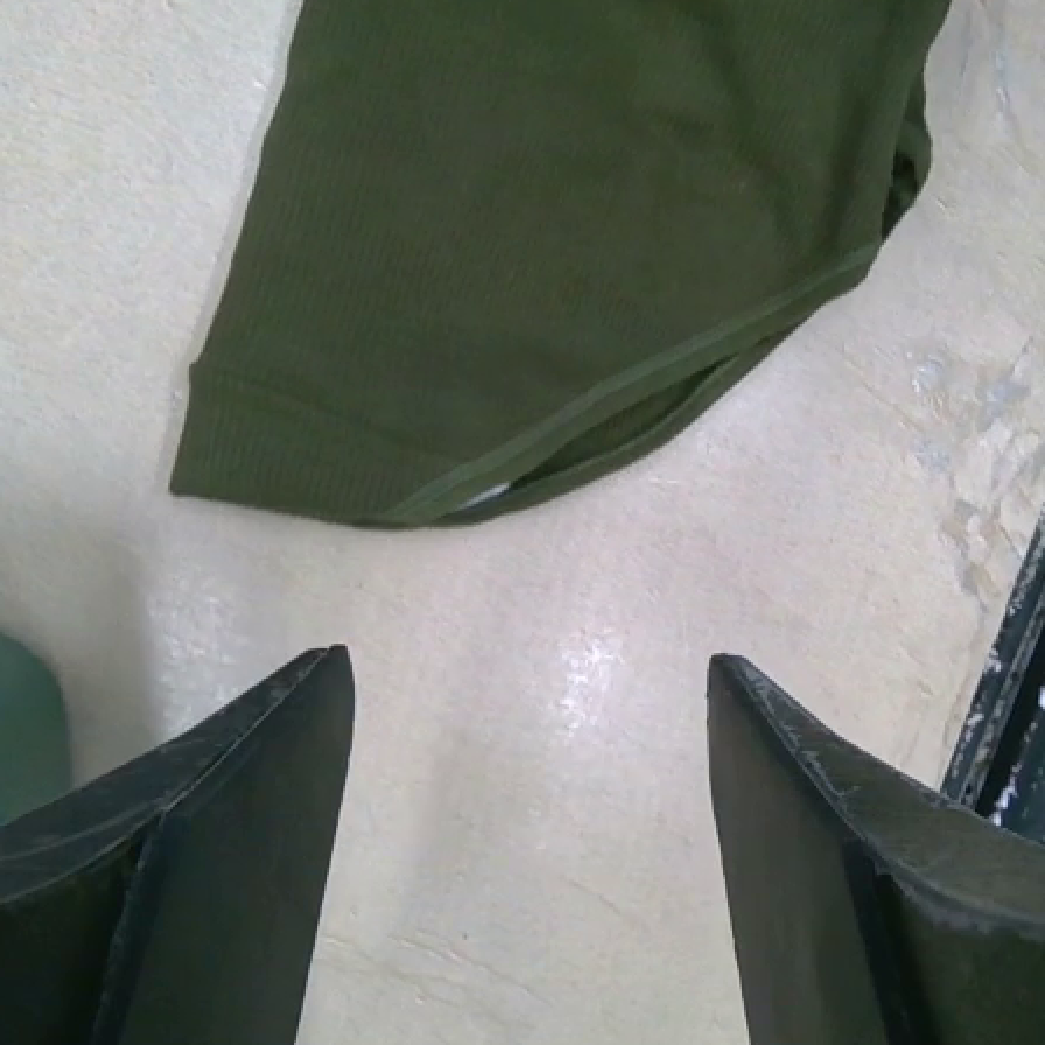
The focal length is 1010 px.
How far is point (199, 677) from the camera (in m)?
0.247
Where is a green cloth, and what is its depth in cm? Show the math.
Location: (595, 145)
Endpoints: (241, 234), (882, 234)
Size in pixels = 882 − 241 = 641 px
True size ≈ 16.2 cm
Distance = focal length × true size / size in pixels = 1010 × 16.2 / 641 = 25.5 cm
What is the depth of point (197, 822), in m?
0.087
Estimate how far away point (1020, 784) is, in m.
0.311
